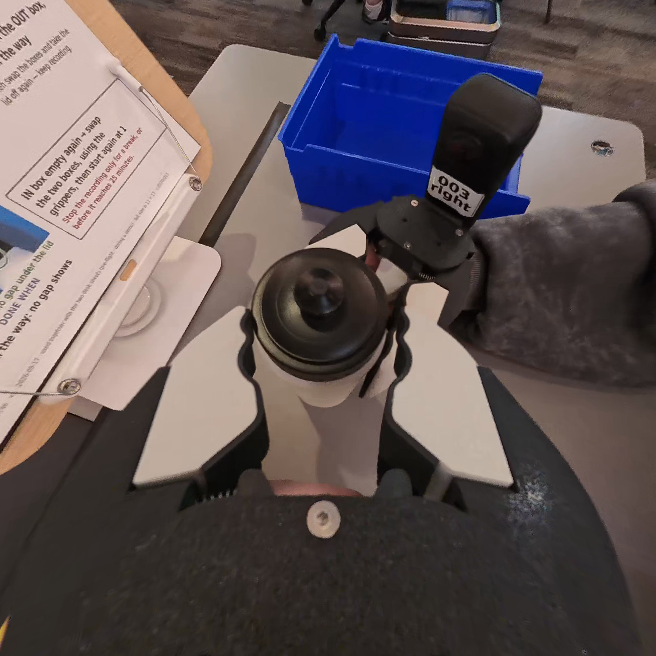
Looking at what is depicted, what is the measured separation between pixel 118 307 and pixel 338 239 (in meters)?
0.171

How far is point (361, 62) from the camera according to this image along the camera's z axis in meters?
0.388

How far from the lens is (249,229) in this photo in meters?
0.392

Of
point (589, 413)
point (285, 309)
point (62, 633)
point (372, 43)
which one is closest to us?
point (62, 633)

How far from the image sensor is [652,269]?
0.277 meters

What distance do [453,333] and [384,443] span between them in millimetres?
298

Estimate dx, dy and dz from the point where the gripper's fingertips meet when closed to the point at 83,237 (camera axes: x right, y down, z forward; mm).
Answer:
(-176, -55, 56)

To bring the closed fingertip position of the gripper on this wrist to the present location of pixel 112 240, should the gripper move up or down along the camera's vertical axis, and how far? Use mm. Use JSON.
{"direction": "up", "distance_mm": 58}

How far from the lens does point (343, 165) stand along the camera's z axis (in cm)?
31.5

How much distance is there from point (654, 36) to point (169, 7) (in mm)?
3000

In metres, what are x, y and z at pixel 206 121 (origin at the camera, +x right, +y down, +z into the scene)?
(-0.204, -0.349, 0.464)

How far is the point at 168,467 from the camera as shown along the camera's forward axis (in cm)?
6.1

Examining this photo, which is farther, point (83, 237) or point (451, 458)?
point (83, 237)

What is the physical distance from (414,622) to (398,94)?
0.539m

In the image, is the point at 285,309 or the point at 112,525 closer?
the point at 112,525

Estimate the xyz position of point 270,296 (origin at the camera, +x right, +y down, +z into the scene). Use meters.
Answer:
(-0.026, -0.014, 0.123)

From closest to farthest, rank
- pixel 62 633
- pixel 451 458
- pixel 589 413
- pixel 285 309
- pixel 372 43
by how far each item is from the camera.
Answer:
pixel 62 633 → pixel 451 458 → pixel 285 309 → pixel 589 413 → pixel 372 43

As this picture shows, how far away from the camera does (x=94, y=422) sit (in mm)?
304

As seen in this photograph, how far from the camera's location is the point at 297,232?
39.1cm

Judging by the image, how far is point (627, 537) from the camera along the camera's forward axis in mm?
270

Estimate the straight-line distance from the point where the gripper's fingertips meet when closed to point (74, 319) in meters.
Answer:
0.187

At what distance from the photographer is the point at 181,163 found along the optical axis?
0.825ft

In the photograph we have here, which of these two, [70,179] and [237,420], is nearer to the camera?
[237,420]

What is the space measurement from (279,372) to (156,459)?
7.5 centimetres

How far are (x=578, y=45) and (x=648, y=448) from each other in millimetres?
2519

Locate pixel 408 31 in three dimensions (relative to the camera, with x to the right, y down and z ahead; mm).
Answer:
(320, -1176, 1091)

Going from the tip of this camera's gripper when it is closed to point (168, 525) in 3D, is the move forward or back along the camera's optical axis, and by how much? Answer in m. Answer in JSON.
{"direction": "back", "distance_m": 0.095}
